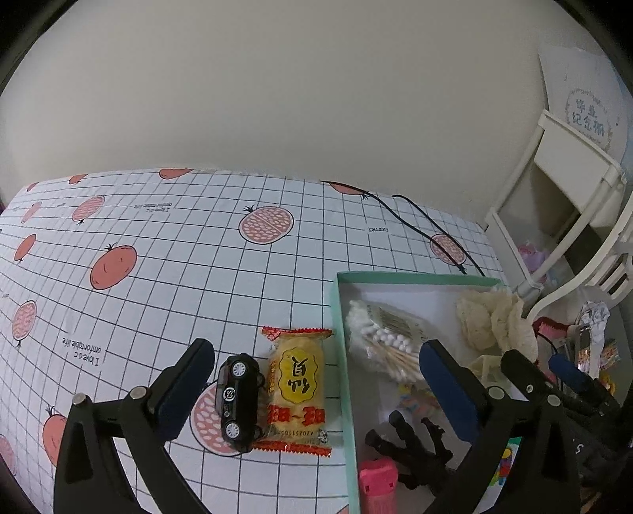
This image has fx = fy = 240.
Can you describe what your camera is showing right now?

I see a table with a grid-and-fruit-patterned cover holding a few small items and an open box of assorted things, with black gripper arms in the foreground and a white rack or chair-like frame at the right.

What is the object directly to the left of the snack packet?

It is a small black toy car.

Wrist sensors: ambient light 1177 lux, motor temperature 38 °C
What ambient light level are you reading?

The ambient light reading is 1177 lux.

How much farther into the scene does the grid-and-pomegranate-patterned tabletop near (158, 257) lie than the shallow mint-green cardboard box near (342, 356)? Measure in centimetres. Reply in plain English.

Estimated 5.3 centimeters.

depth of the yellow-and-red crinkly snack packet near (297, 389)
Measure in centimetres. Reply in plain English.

It's about 15.4 centimeters away.

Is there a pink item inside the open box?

Yes, there is.

